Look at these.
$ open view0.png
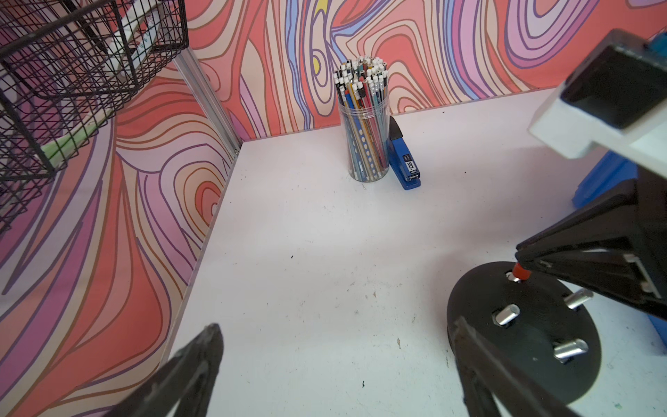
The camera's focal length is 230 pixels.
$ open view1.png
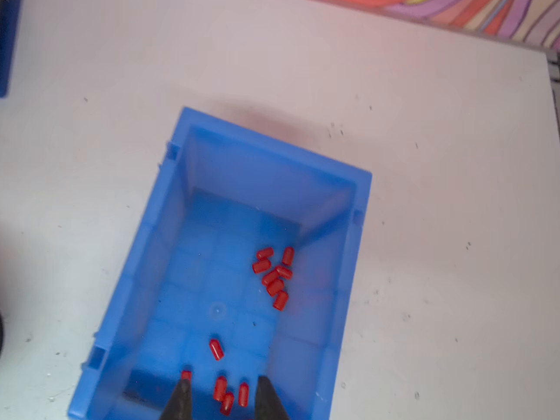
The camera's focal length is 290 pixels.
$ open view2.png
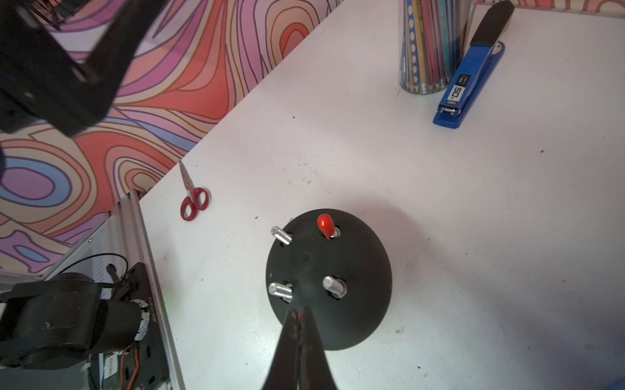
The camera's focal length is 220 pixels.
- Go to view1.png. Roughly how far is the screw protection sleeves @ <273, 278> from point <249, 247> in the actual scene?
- 41 mm
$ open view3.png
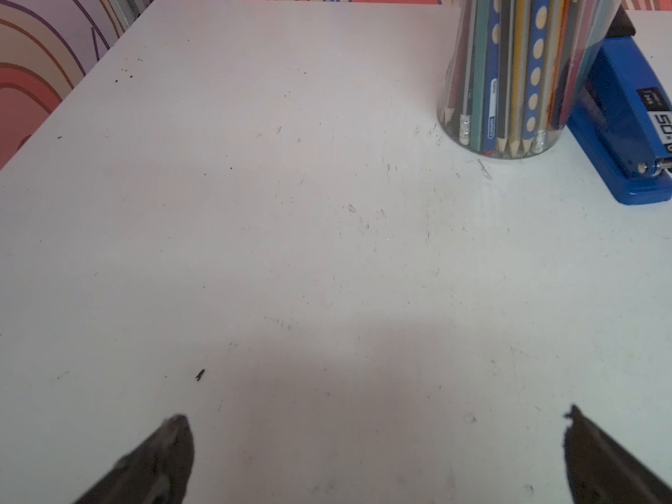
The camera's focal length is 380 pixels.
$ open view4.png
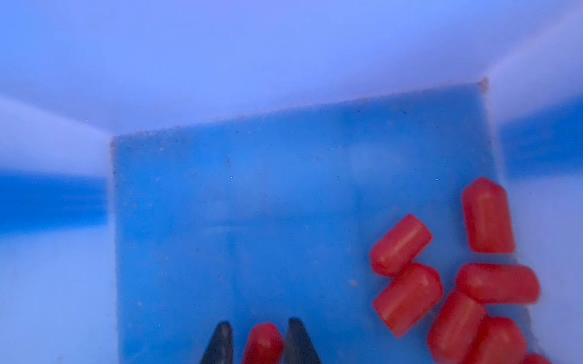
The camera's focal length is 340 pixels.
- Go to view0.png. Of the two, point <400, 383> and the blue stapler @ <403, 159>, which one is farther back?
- The blue stapler @ <403, 159>
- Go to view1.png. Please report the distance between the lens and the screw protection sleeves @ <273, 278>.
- 308 mm
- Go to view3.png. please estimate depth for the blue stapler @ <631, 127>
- 188 mm
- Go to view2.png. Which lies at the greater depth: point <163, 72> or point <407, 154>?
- Point <163, 72>
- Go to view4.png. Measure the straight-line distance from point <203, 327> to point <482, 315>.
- 83 mm
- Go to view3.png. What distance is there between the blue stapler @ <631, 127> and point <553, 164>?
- 45 mm
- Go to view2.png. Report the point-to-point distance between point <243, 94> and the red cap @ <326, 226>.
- 519 mm
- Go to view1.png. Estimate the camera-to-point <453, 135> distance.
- 443 mm
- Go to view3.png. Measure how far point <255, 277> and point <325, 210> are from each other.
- 54 mm
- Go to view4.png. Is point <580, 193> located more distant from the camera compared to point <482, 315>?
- No
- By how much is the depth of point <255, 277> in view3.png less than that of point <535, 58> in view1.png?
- 326 mm
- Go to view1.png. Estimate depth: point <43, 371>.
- 229 mm
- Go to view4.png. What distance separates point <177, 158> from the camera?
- 117 mm
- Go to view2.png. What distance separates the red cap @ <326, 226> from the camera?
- 166 mm
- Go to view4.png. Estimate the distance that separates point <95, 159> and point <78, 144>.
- 10 mm
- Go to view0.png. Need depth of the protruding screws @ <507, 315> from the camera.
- 196 mm
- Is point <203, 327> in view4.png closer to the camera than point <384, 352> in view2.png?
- Yes
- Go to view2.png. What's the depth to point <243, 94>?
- 575 mm
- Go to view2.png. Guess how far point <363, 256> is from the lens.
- 179 mm
